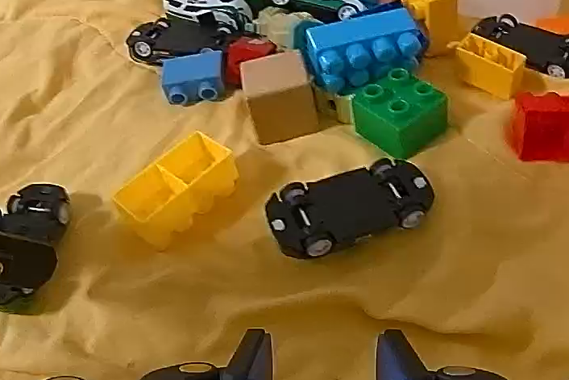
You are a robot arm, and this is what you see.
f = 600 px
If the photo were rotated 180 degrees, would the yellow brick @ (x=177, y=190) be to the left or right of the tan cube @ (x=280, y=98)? right
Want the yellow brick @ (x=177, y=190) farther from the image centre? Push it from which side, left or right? right
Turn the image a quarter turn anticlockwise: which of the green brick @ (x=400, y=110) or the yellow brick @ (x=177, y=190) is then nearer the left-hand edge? the green brick
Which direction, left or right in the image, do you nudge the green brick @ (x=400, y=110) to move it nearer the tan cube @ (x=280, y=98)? left
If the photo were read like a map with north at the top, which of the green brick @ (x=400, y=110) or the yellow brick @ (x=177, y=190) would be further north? the green brick
